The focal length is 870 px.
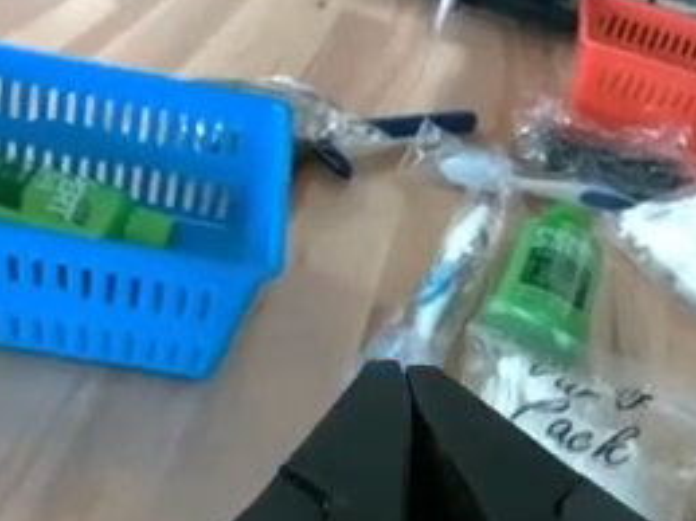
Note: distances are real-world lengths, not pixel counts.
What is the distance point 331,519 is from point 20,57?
302 millimetres

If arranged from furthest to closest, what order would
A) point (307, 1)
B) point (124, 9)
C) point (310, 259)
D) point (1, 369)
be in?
point (307, 1), point (124, 9), point (310, 259), point (1, 369)

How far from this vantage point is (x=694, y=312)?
1.293ft

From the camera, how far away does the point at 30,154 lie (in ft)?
1.120

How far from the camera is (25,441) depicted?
25.4 centimetres

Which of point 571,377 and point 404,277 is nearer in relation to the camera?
point 571,377

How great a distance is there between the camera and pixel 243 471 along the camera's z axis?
265 millimetres

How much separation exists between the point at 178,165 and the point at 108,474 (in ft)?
0.451

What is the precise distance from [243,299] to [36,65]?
138 mm

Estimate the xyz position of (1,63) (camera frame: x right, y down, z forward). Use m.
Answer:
(-0.131, -0.075, 0.324)

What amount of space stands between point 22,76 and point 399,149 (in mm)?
201

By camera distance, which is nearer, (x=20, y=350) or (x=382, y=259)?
(x=20, y=350)

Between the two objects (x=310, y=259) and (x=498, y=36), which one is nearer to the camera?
(x=310, y=259)

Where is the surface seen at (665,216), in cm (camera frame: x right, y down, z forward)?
(15.0, -2.1, 41.8)

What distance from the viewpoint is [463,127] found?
491 mm

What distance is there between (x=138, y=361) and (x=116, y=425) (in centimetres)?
2.3

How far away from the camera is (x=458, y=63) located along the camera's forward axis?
22.71 inches

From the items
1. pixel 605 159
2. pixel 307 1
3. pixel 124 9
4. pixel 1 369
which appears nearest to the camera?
pixel 1 369

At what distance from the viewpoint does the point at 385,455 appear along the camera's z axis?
78mm

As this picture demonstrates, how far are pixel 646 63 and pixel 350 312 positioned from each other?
255 mm

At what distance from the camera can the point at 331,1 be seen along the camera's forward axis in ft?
2.035

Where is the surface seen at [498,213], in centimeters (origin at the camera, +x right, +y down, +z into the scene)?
(7.1, -2.2, 41.5)

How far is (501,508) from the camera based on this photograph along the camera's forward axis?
2.71 inches
